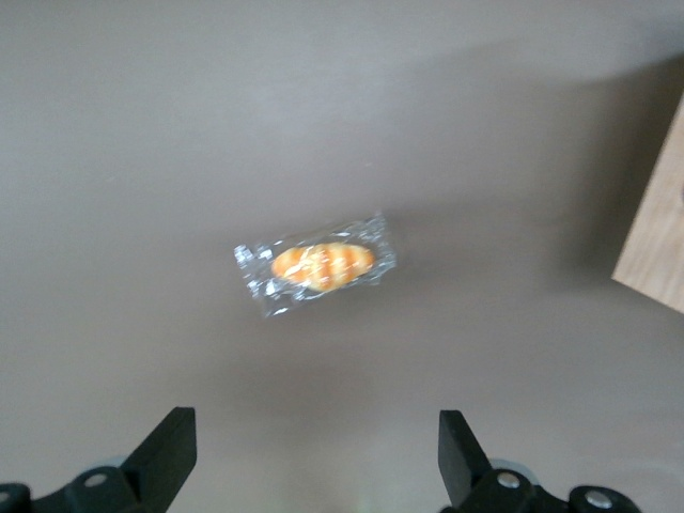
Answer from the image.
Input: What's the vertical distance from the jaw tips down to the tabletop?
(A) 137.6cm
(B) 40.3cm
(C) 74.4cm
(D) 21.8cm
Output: (B) 40.3cm
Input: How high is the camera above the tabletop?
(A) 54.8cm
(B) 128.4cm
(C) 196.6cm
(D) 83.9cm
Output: (A) 54.8cm
